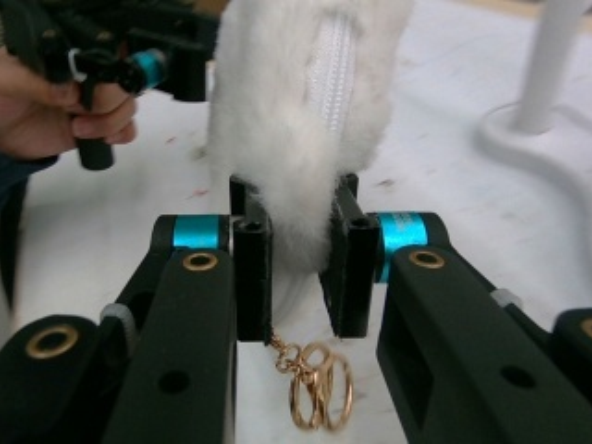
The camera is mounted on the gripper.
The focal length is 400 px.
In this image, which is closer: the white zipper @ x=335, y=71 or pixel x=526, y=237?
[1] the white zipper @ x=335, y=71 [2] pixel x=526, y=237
1
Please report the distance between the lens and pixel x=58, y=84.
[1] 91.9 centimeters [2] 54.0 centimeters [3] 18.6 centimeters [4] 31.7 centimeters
3
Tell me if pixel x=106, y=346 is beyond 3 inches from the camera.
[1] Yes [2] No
2
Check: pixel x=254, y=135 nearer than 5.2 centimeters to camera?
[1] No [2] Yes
1
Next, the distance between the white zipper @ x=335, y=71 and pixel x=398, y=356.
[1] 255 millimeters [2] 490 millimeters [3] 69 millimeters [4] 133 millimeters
3
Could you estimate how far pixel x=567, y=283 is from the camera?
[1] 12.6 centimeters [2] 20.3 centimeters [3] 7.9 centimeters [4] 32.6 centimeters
2
